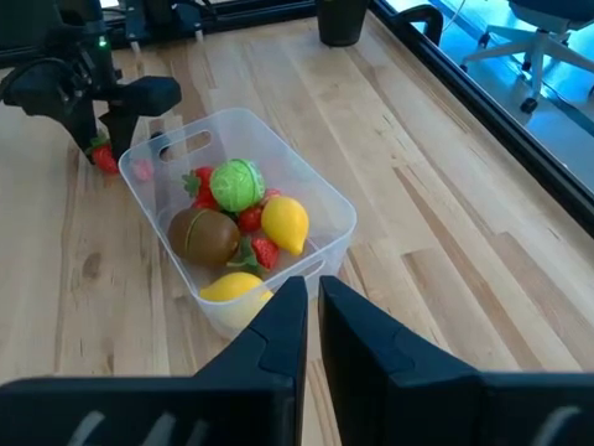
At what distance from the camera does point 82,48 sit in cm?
35.9

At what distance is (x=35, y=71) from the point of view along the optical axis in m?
0.37

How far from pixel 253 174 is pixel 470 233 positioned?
8.78 inches

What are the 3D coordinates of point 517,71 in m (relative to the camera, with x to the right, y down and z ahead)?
(1.156, -0.796, 2.156)

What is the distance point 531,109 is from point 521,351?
76.94 inches

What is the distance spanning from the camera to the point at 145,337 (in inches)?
13.30

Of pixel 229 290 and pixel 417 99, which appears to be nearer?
pixel 229 290

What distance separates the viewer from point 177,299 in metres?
0.36

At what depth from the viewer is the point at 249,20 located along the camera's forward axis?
0.69 m

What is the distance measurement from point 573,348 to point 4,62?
83.8cm

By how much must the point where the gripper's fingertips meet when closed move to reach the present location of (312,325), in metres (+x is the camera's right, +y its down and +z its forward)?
(0.007, 0.067, 0.229)

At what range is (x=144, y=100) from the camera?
393 mm

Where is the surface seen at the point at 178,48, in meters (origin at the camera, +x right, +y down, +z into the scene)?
(-0.195, -0.287, 0.654)

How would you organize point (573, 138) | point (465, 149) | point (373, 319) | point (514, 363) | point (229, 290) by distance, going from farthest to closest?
point (573, 138) > point (465, 149) > point (514, 363) > point (229, 290) > point (373, 319)

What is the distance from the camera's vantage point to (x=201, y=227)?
1.151 feet

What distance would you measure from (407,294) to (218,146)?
23.7 cm

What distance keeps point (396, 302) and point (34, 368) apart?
0.31m

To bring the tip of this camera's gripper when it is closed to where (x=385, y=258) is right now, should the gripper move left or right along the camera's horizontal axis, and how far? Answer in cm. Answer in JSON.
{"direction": "right", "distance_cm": 7.9}

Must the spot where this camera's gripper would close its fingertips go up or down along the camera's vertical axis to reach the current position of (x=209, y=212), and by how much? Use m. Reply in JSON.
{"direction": "up", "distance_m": 0.028}

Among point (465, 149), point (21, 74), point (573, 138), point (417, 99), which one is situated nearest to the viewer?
point (21, 74)

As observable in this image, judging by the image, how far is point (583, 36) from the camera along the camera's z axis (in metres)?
2.38

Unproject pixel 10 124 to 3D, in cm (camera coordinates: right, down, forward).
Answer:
(-39.3, -13.5, 52.9)

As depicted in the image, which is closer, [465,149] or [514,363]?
[514,363]

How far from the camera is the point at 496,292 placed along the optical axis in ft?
1.20

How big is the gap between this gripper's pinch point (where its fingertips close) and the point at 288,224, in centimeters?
21.9

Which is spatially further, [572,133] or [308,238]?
[572,133]

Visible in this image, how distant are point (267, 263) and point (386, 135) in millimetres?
257
